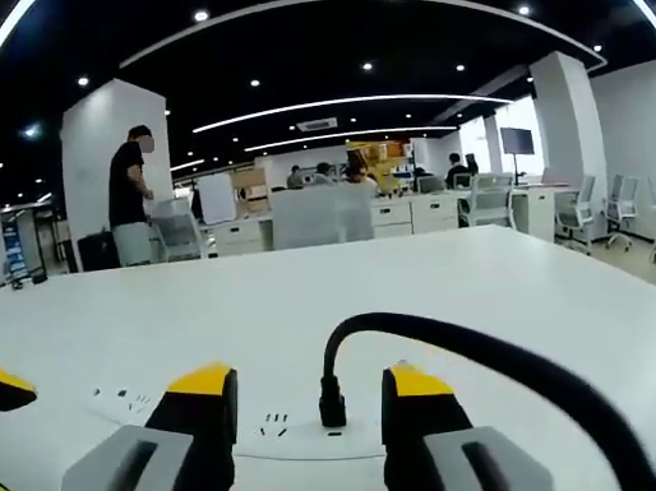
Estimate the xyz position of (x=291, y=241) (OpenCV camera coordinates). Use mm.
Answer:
(-167, -17, 1233)

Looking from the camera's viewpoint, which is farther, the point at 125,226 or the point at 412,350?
the point at 125,226

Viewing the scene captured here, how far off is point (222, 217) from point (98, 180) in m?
1.464

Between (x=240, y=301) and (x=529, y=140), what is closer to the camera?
(x=240, y=301)

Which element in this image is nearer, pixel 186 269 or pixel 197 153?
pixel 186 269

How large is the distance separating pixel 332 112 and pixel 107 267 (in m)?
4.659

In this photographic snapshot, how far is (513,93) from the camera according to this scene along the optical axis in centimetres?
398.1

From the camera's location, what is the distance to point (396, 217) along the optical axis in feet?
6.597

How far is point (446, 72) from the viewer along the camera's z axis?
3547 mm

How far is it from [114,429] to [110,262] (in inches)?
99.50

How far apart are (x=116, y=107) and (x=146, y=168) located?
0.816 meters

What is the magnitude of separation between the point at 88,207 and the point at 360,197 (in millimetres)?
2677

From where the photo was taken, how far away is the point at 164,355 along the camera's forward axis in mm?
253

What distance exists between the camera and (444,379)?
0.185m

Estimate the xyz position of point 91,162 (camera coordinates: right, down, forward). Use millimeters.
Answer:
(-2389, -843, 1851)

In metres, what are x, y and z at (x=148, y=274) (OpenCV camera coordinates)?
(-0.501, 0.086, 0.635)

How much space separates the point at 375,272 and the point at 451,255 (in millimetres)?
167

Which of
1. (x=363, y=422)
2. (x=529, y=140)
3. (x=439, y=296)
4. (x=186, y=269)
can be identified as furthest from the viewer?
(x=529, y=140)

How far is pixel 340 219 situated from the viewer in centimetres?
122.4

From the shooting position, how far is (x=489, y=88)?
3904 millimetres

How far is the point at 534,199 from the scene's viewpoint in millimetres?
1874

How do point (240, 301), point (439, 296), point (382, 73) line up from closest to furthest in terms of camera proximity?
point (439, 296) < point (240, 301) < point (382, 73)

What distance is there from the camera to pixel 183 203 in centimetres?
222.5
